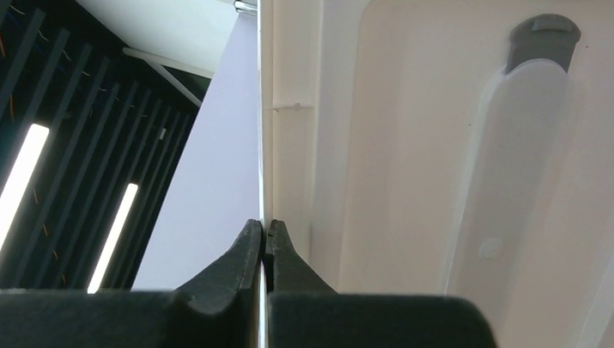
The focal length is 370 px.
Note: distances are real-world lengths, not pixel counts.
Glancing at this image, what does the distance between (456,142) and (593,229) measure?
3.11 inches

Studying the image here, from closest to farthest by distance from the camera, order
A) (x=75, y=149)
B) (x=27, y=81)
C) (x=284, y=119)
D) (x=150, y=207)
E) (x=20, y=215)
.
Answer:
1. (x=284, y=119)
2. (x=27, y=81)
3. (x=20, y=215)
4. (x=75, y=149)
5. (x=150, y=207)

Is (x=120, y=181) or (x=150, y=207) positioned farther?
(x=150, y=207)

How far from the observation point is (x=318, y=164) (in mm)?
133

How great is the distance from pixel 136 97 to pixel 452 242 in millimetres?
3607

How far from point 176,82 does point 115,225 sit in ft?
4.88

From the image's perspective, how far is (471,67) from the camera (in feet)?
0.47

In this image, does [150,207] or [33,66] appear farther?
[150,207]

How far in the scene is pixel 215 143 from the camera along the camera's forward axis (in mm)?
866

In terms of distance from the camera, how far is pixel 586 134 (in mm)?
155

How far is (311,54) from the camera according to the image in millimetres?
116

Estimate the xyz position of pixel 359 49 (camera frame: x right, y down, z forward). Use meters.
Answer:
(0.017, -0.042, 0.126)

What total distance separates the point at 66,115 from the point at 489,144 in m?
2.99

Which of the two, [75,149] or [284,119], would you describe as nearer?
[284,119]

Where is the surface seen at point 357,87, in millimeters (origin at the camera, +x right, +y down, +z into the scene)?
(17, -30, 131)

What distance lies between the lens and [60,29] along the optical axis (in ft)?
7.18

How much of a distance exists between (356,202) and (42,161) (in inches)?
115.34

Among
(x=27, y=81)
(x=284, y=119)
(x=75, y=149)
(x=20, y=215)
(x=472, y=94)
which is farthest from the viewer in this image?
(x=75, y=149)

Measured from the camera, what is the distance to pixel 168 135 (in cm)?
385.0

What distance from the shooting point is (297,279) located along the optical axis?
86 millimetres

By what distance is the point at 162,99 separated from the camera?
11.956 ft

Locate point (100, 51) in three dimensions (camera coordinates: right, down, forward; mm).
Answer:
(-1476, -873, 2553)

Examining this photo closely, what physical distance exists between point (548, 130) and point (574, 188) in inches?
1.16
